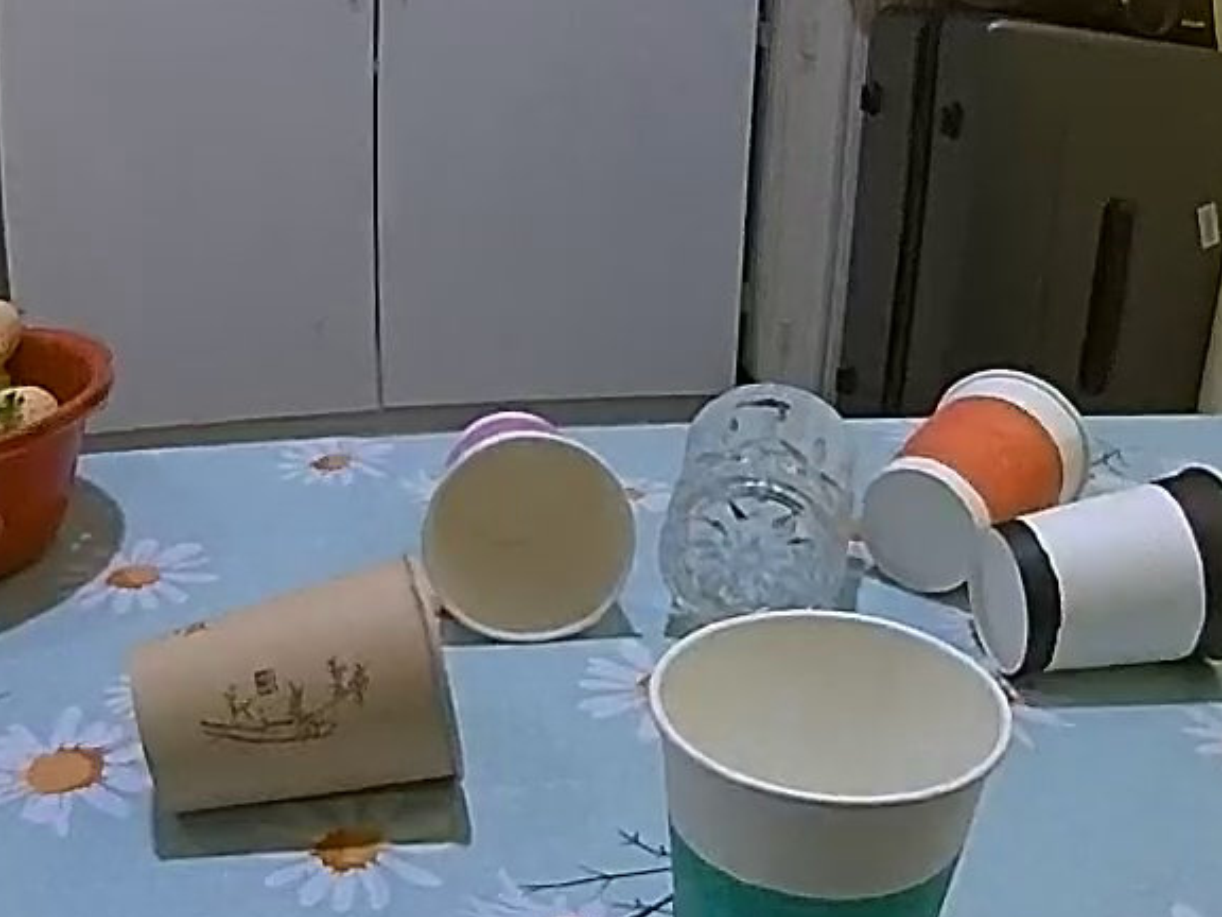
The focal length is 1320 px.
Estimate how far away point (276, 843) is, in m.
0.356
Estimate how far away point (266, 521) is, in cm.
54.6
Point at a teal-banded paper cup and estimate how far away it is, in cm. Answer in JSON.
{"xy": [836, 748], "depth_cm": 30.1}
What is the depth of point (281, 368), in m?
1.680
